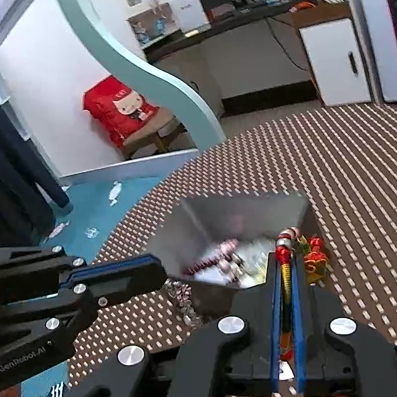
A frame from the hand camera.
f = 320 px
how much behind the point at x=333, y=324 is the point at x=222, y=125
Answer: Measured from the camera, the point at x=222, y=125 sits behind the point at x=333, y=324 by 8.0ft.
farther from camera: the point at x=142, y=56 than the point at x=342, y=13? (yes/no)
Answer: Yes.
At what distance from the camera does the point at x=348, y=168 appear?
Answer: The z-distance from the camera to the point at x=348, y=168 is 1.1ft.
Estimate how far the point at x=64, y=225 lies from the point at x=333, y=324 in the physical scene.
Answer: Between the point at x=333, y=324 and the point at x=64, y=225, the distance is 4.6ft.
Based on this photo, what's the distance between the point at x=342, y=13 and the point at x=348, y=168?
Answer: From the point at x=342, y=13 to the point at x=348, y=168 it is 4.2ft.
